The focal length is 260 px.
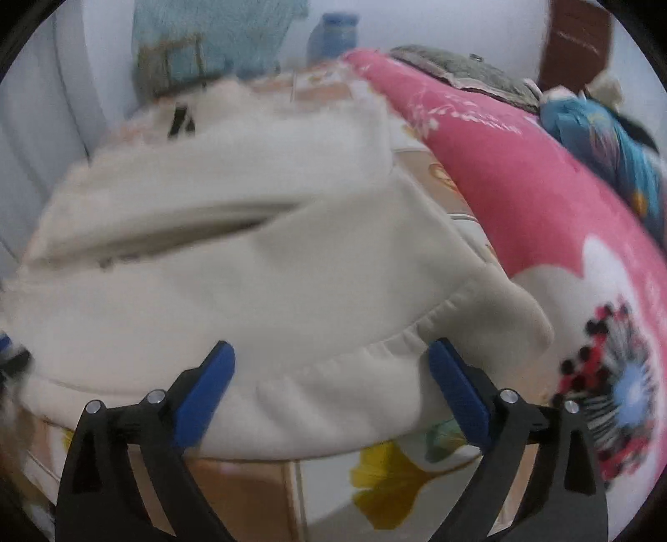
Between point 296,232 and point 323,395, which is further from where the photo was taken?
point 296,232

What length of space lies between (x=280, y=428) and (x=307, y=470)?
0.94 inches

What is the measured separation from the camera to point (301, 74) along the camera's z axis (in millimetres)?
446

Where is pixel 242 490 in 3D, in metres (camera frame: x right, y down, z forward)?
(-0.041, 0.100, 0.084)

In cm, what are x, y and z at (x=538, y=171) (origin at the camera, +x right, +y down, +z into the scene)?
(19.4, -9.8, 16.6)

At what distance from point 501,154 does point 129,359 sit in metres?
0.33

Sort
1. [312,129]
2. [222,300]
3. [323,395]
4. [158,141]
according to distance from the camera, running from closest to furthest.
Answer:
[323,395], [222,300], [312,129], [158,141]

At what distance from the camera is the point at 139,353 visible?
112 mm

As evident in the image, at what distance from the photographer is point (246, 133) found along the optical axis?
220 mm

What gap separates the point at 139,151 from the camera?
0.26 meters

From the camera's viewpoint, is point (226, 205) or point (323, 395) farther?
point (226, 205)

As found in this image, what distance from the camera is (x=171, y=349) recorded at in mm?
115

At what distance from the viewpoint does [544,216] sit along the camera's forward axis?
13.7 centimetres

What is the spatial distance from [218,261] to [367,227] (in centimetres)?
9.1

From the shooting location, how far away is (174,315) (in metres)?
0.13

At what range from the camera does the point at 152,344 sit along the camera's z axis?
116 millimetres

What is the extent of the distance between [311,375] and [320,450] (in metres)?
0.04

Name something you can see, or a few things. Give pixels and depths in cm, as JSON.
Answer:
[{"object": "pink blanket", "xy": [520, 166], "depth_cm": 17.0}]
